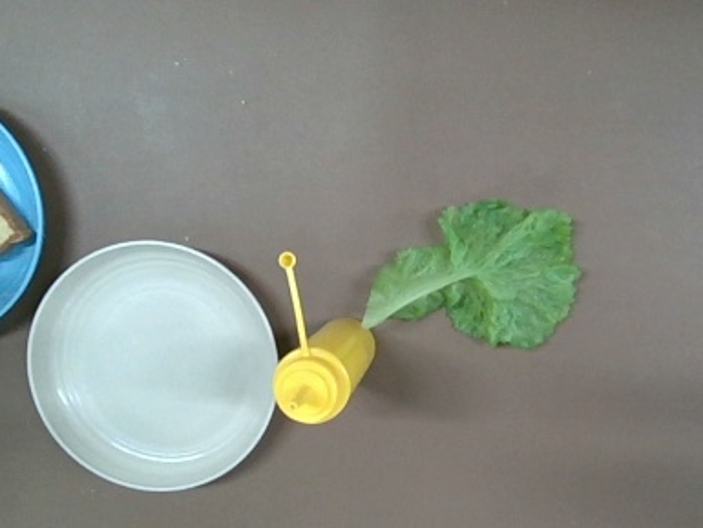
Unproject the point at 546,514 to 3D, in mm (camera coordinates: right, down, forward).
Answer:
(161, 207, 556)

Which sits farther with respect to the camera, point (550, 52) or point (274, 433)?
point (274, 433)

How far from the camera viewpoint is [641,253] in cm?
53.3

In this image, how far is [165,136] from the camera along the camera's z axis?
22.88 inches

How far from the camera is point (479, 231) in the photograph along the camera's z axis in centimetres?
54.3

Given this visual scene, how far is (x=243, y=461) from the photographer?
0.589 metres

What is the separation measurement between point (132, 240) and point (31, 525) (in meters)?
0.260

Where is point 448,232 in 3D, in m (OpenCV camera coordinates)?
(0.075, -0.023, 0.538)

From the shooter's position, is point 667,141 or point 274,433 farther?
point 274,433

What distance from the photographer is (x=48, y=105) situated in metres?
0.593

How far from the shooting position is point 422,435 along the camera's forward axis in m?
0.567

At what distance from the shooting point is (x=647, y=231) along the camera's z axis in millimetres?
532

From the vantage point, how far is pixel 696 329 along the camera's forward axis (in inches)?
20.88

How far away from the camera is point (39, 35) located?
591 mm

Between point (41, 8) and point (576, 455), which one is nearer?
point (576, 455)

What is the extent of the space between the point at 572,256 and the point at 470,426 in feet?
0.523

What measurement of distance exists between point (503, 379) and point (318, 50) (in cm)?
29.4

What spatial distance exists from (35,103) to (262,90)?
0.179 meters

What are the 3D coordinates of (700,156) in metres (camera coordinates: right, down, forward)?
(0.269, -0.084, 0.523)

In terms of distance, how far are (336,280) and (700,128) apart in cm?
30.6

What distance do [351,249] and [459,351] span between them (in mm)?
118
